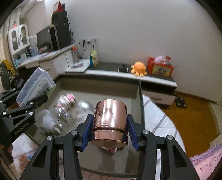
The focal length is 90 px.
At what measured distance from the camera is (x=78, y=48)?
111.3cm

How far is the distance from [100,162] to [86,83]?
224 millimetres

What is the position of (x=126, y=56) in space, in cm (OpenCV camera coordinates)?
(24.0, -53.2, 109.5)

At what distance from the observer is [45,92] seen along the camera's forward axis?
0.145m

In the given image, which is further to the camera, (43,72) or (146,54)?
(146,54)

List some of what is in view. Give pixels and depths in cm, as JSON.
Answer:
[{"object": "copper cup", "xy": [109, 121], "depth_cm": 9.2}]

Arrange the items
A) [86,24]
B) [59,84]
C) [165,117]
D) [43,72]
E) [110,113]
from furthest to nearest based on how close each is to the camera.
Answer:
[86,24], [59,84], [165,117], [43,72], [110,113]

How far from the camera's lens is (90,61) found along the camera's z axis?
1054 mm

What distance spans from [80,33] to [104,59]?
548mm

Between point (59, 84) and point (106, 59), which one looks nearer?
point (59, 84)

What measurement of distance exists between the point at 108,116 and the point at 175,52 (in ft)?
4.429

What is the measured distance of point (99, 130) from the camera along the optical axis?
0.090 metres

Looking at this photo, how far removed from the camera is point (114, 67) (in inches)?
42.39

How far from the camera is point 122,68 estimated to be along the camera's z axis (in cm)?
104.2

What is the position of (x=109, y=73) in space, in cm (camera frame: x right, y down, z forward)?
(0.5, -23.8, 94.8)

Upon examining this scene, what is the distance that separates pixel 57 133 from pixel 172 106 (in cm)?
142.2

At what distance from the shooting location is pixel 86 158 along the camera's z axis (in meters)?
0.130

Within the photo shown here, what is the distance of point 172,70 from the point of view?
841 millimetres
